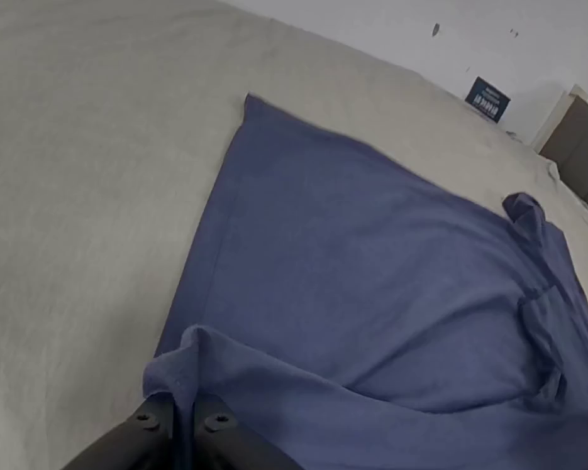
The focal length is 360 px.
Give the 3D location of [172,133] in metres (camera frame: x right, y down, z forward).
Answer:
(-0.112, -0.098, 0.316)

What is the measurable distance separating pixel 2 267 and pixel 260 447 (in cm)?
19.0

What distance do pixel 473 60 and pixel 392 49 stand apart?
305 millimetres

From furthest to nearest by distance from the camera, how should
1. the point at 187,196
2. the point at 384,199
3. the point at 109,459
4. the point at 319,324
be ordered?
1. the point at 384,199
2. the point at 187,196
3. the point at 319,324
4. the point at 109,459

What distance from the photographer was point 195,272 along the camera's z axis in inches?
8.93

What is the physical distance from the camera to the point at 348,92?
0.605 meters

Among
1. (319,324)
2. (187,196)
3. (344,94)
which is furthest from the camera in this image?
(344,94)

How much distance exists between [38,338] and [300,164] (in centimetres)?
28.3

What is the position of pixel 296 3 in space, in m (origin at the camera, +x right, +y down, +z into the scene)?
(0.053, -0.699, 0.956)

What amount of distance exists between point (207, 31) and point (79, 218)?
514 millimetres

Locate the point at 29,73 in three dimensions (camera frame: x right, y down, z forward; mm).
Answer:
(-284, -193, 297)

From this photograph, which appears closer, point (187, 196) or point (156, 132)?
point (187, 196)

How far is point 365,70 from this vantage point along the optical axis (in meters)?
0.795

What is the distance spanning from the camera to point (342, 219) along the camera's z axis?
1.090ft

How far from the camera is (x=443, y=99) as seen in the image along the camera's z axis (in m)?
0.961

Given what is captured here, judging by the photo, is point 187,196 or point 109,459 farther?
point 187,196

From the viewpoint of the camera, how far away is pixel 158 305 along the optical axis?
7.86 inches

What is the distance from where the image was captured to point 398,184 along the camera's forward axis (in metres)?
0.427

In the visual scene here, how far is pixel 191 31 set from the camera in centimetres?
54.9

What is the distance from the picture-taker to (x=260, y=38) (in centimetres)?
66.6

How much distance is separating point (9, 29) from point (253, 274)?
0.521m

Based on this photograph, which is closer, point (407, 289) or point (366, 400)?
point (366, 400)

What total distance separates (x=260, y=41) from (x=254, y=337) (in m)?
0.612
